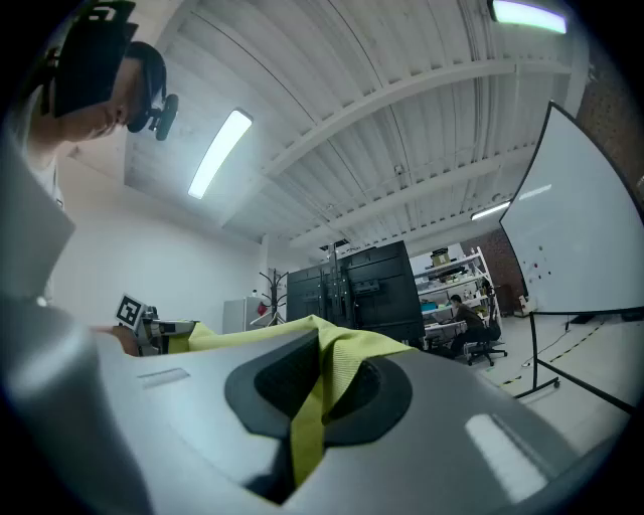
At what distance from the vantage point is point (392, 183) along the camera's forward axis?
203.5 cm

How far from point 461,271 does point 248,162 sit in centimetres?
412.0

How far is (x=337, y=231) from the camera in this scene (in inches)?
110.64

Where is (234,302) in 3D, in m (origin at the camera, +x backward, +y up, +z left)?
(-1.873, -0.642, 1.216)

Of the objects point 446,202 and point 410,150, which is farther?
point 446,202

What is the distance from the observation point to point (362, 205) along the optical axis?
250.3 centimetres

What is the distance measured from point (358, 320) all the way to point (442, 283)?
277.1 cm

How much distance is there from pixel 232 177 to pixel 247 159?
0.37 m

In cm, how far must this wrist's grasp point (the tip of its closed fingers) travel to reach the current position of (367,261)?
113.1

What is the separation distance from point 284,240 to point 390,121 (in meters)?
2.85

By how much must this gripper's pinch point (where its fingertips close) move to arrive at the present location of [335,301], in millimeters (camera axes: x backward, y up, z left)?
(-1009, -291, -97)

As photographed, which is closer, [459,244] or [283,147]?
[283,147]

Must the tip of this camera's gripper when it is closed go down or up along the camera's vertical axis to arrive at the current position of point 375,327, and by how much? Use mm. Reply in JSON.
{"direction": "down", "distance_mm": 440}

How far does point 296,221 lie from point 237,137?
189.0 cm

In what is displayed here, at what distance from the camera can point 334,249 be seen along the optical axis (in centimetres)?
125.7

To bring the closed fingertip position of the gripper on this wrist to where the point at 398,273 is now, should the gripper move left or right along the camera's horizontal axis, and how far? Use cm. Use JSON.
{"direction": "right", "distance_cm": 54.1}

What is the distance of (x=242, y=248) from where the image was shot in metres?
2.68

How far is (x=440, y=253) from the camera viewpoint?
275.2cm

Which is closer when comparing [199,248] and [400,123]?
[400,123]

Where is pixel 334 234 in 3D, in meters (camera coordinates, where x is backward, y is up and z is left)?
(-3.288, 0.452, -0.239)

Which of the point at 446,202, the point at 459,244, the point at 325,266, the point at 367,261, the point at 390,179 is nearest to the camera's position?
the point at 367,261

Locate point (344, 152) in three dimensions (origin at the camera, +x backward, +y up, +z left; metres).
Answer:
(-1.580, 1.212, -0.246)

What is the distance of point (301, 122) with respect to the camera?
47.87 inches

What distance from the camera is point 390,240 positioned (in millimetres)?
3557

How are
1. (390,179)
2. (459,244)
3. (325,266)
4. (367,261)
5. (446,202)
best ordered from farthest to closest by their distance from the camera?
(459,244)
(446,202)
(390,179)
(325,266)
(367,261)

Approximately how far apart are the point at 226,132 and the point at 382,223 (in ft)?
9.57

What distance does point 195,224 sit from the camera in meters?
2.05
